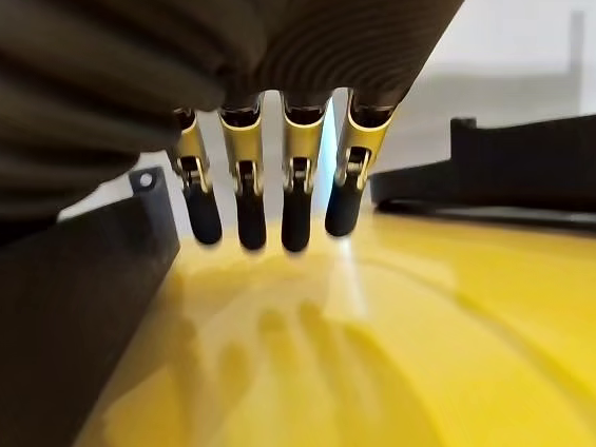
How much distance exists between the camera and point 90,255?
9.0 cm

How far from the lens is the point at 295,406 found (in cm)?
8.0

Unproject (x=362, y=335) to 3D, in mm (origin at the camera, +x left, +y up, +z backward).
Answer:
(-21, -36, -106)

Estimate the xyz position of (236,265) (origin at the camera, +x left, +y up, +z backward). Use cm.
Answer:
(3.7, -2.5, -19.9)

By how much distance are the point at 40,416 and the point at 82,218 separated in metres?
0.05

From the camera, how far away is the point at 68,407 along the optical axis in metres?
0.07

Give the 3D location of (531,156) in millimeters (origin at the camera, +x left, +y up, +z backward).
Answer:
(-120, 34, -180)

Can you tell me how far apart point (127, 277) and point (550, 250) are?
0.17 m

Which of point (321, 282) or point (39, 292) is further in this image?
point (321, 282)

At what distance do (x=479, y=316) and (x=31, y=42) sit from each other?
124 mm

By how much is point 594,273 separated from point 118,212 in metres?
0.17

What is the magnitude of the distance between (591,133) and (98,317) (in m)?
0.21

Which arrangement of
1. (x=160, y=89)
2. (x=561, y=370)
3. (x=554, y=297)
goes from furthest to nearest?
1. (x=554, y=297)
2. (x=561, y=370)
3. (x=160, y=89)

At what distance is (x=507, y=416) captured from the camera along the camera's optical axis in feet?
0.23

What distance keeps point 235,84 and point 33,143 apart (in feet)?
0.13

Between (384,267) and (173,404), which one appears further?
(384,267)

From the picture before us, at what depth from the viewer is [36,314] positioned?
0.07 meters

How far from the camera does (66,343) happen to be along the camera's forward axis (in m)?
0.07

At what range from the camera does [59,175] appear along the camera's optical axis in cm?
6.1

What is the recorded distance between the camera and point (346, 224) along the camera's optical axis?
0.13 meters

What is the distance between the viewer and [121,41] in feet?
0.16

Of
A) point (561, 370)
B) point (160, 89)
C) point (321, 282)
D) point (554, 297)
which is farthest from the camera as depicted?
point (321, 282)
